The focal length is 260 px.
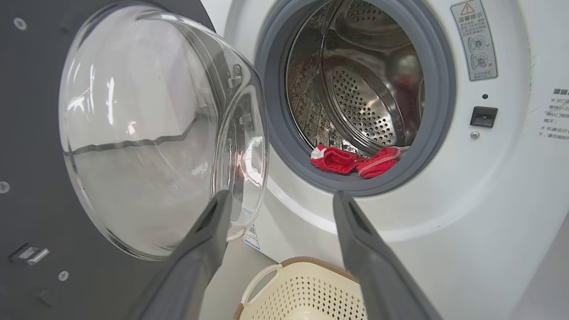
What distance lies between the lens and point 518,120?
26.0cm

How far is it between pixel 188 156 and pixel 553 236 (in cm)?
39.8

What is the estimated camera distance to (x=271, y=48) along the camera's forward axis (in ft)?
1.464

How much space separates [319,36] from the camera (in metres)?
0.713

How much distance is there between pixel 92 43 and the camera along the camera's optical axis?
0.637 feet

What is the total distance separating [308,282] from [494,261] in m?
0.346

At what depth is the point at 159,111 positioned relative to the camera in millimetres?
237

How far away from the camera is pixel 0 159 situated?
5.26 inches

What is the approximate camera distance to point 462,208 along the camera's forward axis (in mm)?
325

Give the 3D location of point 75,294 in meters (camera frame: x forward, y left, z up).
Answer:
(0.170, 0.152, -0.098)

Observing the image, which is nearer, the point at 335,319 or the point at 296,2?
the point at 296,2

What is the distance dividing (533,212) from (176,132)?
0.382m

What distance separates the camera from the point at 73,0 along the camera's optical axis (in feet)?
0.600

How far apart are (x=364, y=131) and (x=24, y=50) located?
74.2 cm

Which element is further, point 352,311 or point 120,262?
point 352,311

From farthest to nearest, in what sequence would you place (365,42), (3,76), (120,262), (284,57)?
(365,42), (284,57), (120,262), (3,76)

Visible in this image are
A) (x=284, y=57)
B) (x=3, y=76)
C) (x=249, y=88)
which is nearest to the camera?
(x=3, y=76)

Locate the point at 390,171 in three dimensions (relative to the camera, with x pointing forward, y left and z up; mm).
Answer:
(385, -155, -17)

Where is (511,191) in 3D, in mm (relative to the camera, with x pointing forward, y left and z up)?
(278, -244, -34)

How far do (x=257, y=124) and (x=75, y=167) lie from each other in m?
0.226

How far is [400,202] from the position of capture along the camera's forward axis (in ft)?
1.277

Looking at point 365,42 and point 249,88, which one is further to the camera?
point 365,42

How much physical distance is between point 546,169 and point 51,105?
16.69 inches
